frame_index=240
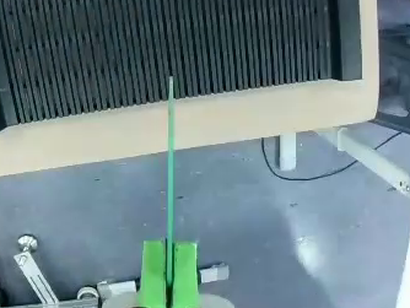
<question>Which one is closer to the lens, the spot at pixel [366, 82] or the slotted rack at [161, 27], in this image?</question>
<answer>The slotted rack at [161, 27]</answer>
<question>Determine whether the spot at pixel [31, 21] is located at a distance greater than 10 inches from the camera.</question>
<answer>Yes</answer>
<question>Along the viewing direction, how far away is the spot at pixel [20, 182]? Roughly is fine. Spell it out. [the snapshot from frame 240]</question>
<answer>Fifty-eight inches</answer>
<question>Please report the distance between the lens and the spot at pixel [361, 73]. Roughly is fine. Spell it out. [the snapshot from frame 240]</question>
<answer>Twenty-one inches</answer>
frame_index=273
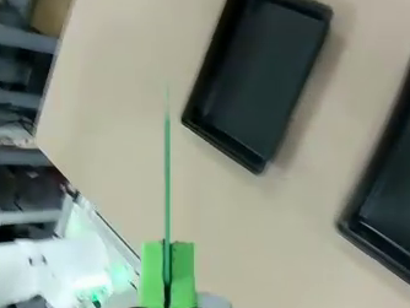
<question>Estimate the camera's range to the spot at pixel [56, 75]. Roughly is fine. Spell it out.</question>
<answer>Thirty-one inches</answer>
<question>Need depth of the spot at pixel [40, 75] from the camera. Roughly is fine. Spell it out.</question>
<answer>Seventy-nine inches</answer>
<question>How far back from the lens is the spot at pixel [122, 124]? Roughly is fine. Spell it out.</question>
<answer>Twenty-six inches</answer>
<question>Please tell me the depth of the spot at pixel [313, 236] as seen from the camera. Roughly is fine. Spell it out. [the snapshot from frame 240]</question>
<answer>Seventy inches</answer>
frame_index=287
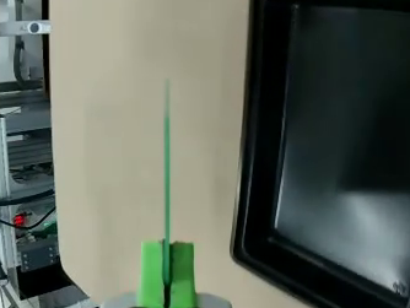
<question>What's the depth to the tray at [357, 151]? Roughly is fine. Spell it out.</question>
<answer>Ten inches</answer>
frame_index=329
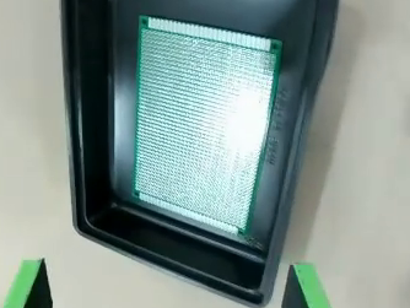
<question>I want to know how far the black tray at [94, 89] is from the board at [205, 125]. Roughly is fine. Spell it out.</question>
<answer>Three inches</answer>
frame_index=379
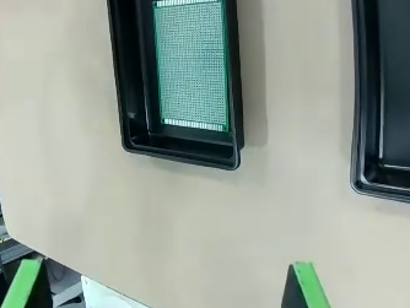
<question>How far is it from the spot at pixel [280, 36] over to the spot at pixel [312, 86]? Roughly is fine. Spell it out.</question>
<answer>Two inches</answer>
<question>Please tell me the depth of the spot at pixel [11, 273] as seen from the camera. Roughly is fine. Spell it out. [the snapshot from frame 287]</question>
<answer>Sixty-two inches</answer>
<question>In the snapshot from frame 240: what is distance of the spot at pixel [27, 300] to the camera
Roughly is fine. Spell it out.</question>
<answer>Sixty-four inches</answer>
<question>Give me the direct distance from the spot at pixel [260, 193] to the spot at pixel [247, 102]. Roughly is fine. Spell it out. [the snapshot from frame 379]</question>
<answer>Three inches</answer>
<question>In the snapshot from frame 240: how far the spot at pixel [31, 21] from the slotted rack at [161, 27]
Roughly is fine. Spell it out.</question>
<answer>Six inches</answer>
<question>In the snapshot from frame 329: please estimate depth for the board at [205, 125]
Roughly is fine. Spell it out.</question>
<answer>Ten inches</answer>
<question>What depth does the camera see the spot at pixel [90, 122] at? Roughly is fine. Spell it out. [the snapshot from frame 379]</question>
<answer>Twenty inches</answer>
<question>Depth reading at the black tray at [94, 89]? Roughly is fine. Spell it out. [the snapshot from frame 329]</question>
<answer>Ten inches</answer>
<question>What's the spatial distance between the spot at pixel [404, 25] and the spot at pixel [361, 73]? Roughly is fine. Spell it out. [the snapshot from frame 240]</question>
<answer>Forty-seven inches</answer>
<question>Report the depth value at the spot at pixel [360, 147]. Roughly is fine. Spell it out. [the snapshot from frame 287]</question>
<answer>Ten inches</answer>
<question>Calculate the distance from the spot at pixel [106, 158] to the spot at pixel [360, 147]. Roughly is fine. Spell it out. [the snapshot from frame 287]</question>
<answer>Twelve inches</answer>
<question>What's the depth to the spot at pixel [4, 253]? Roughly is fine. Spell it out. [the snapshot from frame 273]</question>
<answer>Twenty-eight inches</answer>
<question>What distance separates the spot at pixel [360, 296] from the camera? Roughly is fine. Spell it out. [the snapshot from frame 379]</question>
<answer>Fourteen inches</answer>
